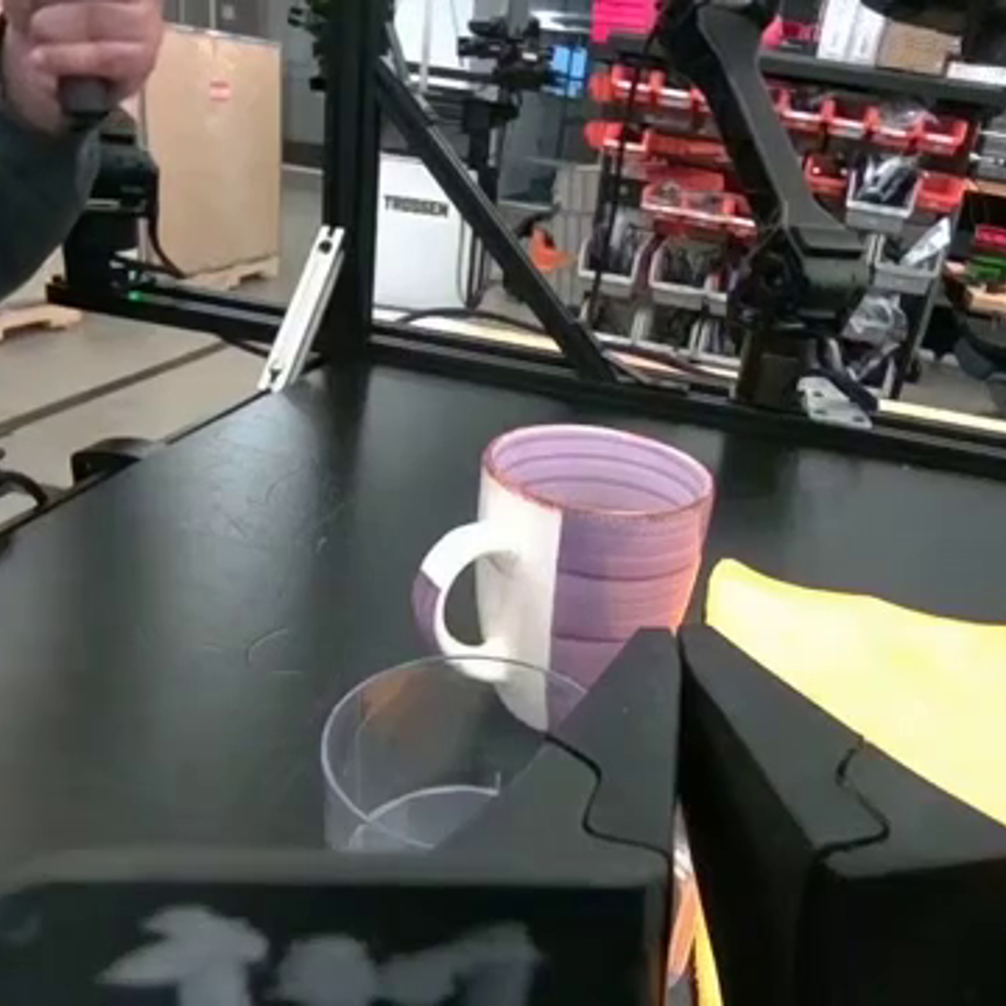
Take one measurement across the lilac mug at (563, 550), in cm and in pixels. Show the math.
Real span ≈ 8.7 cm
Endpoints: (462, 528), (694, 579)
Span in the image = √((694 − 462)² + (579 − 528)²) = 238 px
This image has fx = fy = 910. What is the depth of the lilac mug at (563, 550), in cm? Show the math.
Distance = focal length × real span / span in the image = 910 × 8.7 / 238 = 33.3 cm
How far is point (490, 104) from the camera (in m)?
3.366
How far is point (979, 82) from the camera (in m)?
2.043
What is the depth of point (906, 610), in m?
0.469
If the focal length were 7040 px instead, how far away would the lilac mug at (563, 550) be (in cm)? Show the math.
Distance = focal length × real span / span in the image = 7040 × 8.7 / 238 = 257.3 cm
